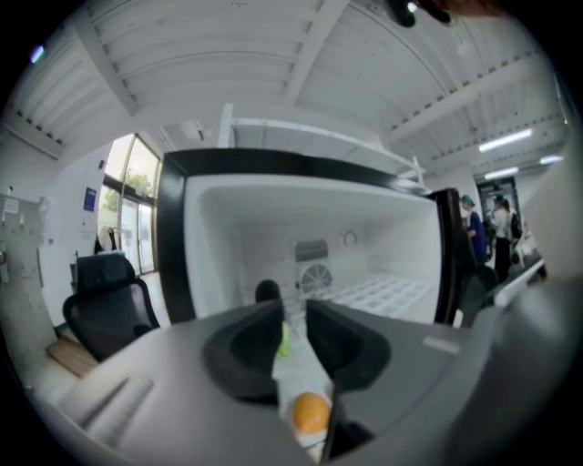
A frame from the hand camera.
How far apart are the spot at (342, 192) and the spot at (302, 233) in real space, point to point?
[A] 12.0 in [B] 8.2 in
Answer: [B] 8.2 in
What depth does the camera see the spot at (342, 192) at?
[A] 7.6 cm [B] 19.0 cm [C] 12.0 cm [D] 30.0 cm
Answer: [C] 12.0 cm
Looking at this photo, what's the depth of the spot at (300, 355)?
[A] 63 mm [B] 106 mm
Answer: [B] 106 mm
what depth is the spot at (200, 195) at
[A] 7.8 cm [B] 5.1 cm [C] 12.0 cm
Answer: [A] 7.8 cm
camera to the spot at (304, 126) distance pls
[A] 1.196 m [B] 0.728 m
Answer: [B] 0.728 m
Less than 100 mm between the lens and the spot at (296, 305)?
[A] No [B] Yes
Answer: [A] No
